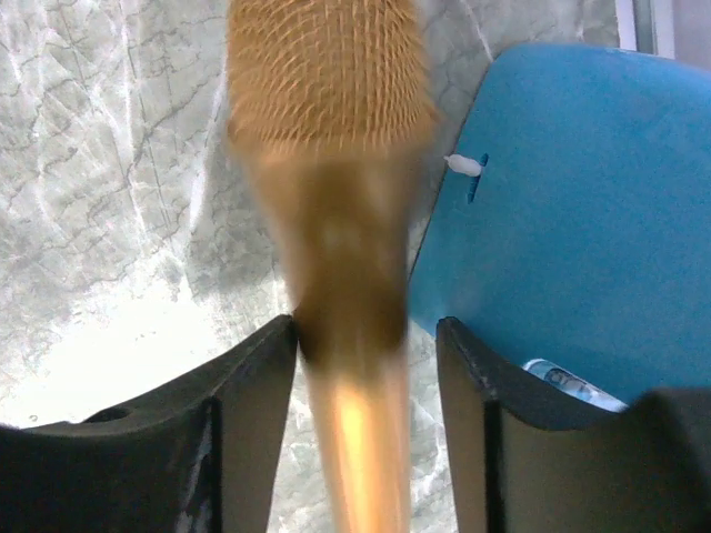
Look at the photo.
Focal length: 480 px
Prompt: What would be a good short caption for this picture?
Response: Gripper over a gold microphone

Prompt: Camera-wise, the blurred microphone at (x=333, y=100) or pixel (x=351, y=368), which is closer? Format: JSON
Response: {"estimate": "blurred microphone at (x=333, y=100)"}

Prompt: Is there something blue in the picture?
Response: Yes, on the right side.

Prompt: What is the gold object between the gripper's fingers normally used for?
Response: It looks like a microphone, which is used to pick up a voice for singing or speaking.

Prompt: Guess how far the point at (x=639, y=211) is from the lens. I need it in cm. Format: JSON
Response: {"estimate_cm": 10.5}

